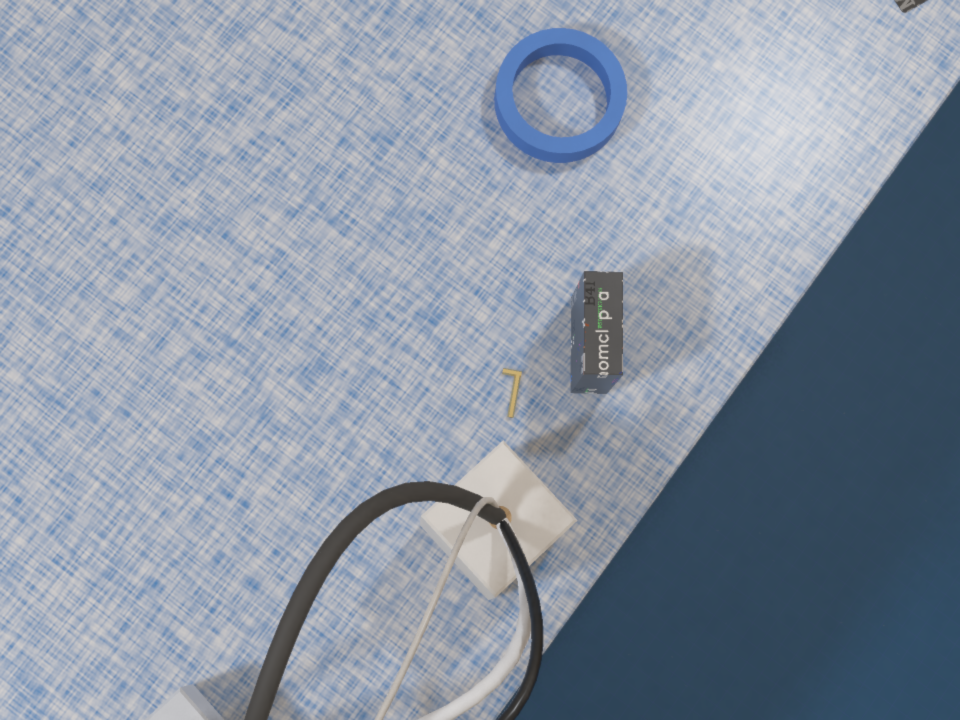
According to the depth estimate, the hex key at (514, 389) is 1102 mm from the camera.
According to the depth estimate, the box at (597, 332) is 1030 mm from the camera.
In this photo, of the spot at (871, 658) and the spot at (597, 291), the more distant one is the spot at (871, 658).
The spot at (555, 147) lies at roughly 1118 mm from the camera.
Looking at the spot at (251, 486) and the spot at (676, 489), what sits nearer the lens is the spot at (251, 486).
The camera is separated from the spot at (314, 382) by 1100 mm.
